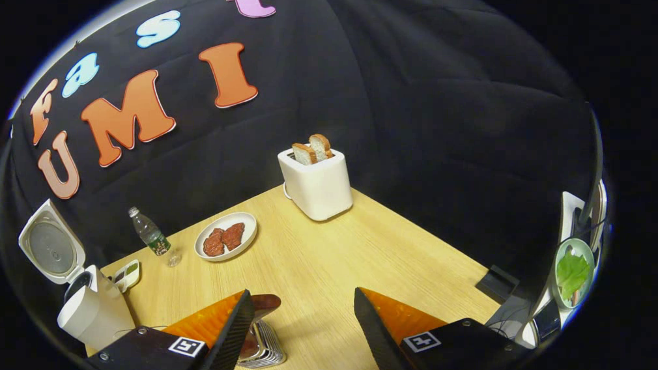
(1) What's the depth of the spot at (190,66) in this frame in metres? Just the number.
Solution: 0.50
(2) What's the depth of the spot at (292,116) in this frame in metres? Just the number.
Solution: 0.76
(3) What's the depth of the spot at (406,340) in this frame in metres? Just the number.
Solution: 0.06
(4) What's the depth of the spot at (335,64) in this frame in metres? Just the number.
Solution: 0.74
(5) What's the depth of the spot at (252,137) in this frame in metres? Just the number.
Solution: 0.71
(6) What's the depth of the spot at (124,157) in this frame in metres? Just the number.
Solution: 0.48
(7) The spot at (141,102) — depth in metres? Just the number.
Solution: 0.45
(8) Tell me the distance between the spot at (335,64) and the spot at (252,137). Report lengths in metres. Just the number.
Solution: 0.49
